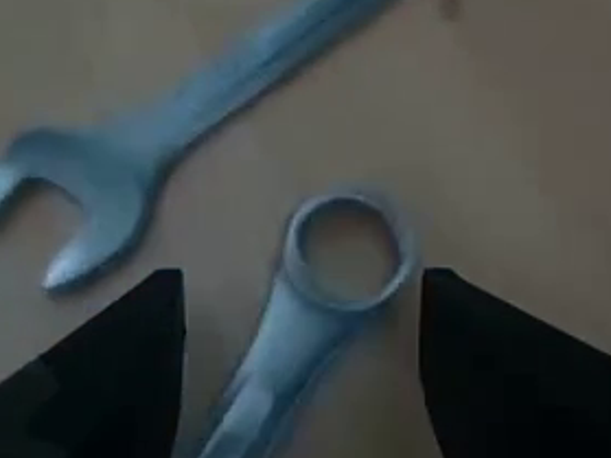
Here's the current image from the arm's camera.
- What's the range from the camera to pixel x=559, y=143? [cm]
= 14.5
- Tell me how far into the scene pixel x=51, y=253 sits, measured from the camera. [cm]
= 11.9
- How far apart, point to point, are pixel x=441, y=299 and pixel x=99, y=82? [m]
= 0.077
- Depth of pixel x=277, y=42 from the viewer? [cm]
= 14.1
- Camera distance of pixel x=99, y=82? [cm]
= 13.2
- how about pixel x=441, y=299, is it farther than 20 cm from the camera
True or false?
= False.
